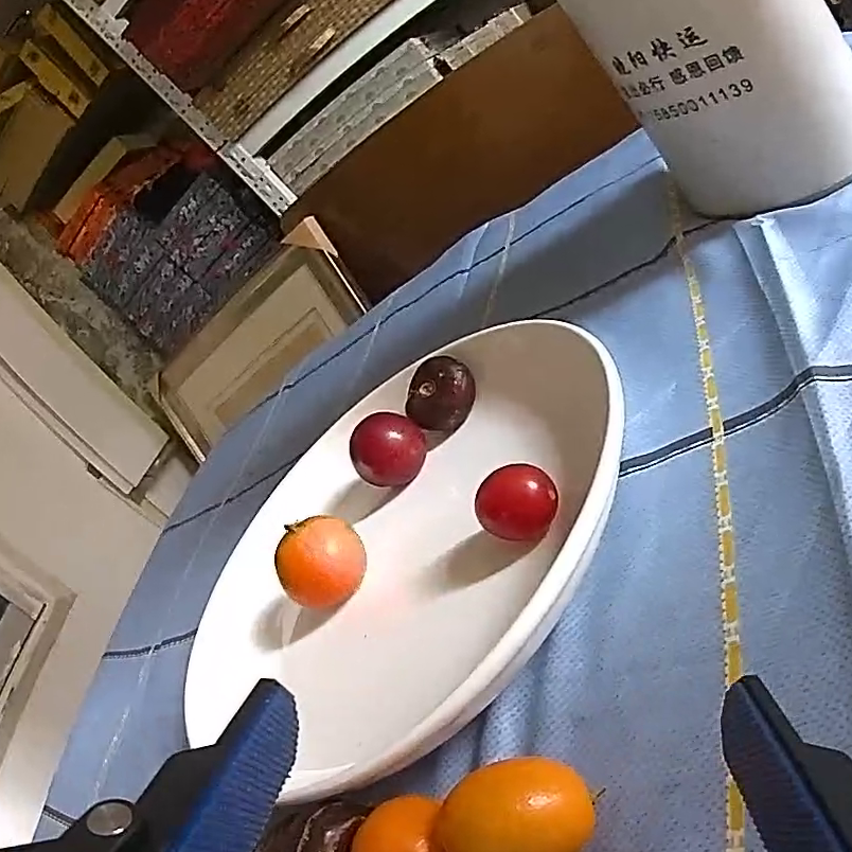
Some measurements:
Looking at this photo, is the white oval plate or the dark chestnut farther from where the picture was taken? The dark chestnut.
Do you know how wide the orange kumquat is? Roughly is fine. ~0.04 metres.
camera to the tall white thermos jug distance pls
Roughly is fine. ~0.24 metres.
